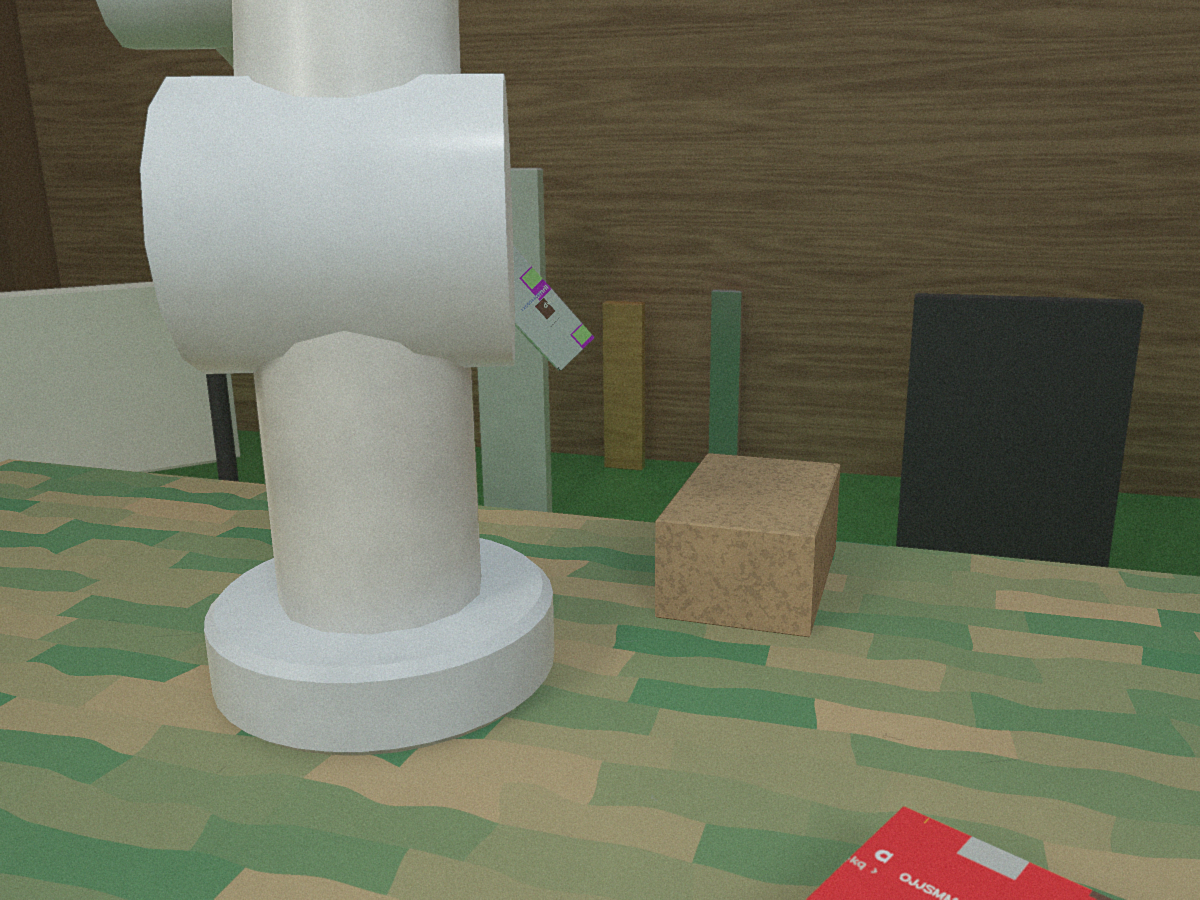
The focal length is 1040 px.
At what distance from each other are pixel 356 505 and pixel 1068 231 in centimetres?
300.7

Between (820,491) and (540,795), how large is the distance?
21.4 centimetres

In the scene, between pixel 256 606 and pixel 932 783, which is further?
pixel 256 606

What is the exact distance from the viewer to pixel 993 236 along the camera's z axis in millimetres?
3004

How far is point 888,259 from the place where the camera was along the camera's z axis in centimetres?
310.1

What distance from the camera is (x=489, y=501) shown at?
9.544 ft

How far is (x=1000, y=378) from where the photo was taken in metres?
2.159

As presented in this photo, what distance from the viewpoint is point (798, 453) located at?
3342mm

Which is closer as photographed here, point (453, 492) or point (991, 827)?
point (991, 827)

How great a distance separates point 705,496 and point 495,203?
0.664ft

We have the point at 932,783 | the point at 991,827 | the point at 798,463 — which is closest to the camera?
the point at 991,827

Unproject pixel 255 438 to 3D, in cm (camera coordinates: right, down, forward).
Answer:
(-125.3, -4.2, 379.2)

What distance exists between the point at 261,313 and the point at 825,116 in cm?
295.2

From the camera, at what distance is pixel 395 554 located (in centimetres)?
37.8

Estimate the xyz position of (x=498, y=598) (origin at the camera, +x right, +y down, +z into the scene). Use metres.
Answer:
(-0.040, 0.059, 0.412)

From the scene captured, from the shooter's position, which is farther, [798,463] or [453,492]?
[798,463]

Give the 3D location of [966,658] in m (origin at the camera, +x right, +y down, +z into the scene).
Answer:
(0.152, 0.086, 0.432)

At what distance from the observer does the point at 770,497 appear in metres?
0.485

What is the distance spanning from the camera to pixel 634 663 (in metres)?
0.432

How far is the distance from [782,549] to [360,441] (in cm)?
18.6

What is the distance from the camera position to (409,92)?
34.5cm

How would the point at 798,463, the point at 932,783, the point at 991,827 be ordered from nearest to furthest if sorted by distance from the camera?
the point at 991,827 < the point at 932,783 < the point at 798,463

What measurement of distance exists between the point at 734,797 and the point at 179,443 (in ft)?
4.369
